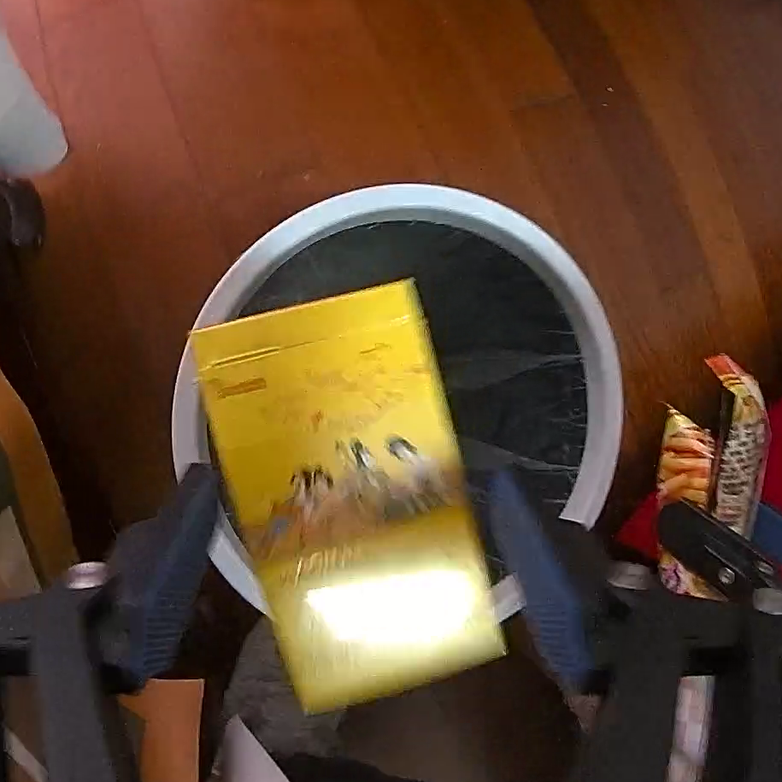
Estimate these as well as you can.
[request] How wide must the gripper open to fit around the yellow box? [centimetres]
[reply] 5.0
